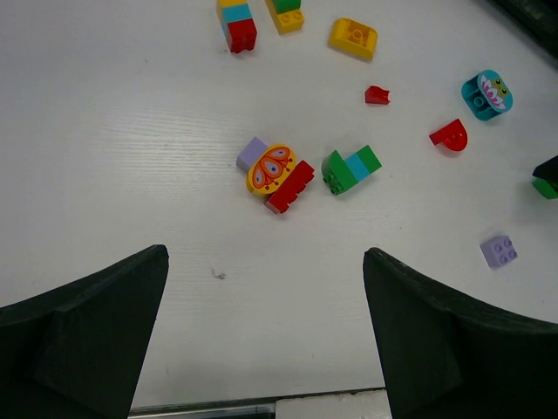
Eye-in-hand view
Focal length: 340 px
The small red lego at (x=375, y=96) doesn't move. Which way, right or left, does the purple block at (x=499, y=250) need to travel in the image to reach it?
left
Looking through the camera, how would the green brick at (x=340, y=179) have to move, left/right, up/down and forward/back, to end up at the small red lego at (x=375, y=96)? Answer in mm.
53 millimetres right, 110 millimetres up, 41 millimetres forward
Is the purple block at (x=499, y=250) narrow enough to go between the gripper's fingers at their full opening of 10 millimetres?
no
